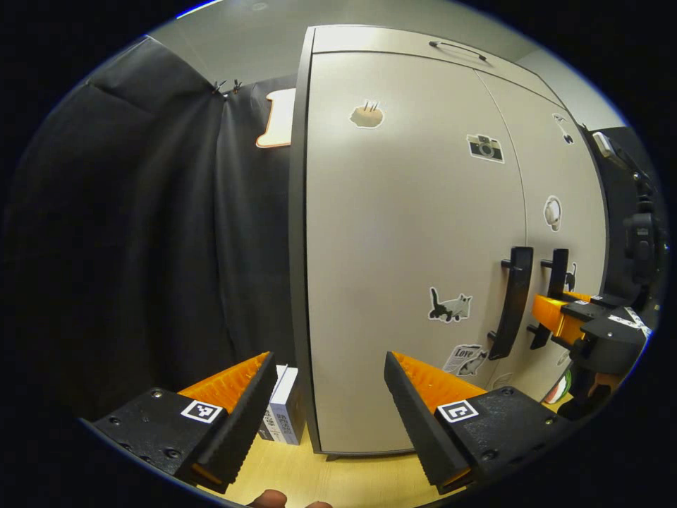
Q: Estimate depth: the surface at x=433, y=384. (Unit: m)
A: Its depth is about 0.090 m.
Q: Figure out the depth difference between the surface at x=278, y=341 and the closer surface at x=381, y=330
(Unit: m)
A: Something like 0.491 m.
Q: How far from the camera would you say the surface at x=174, y=356 is in m?
A: I'd estimate 0.478 m.
Q: Find how much deeper the surface at x=190, y=288 is than the surface at x=395, y=391 in this image. (Unit: m)
A: By about 0.473 m.
Q: How far is the surface at x=301, y=88 from where the picture was taken in m?
A: The depth is 0.209 m.
Q: Please estimate how far the surface at x=301, y=88 lies from the surface at x=395, y=391. (Unit: m)
A: Close to 0.354 m.
Q: Next, the distance between the surface at x=174, y=356 and the surface at x=381, y=330. (Unit: m)
A: The distance is about 0.645 m.
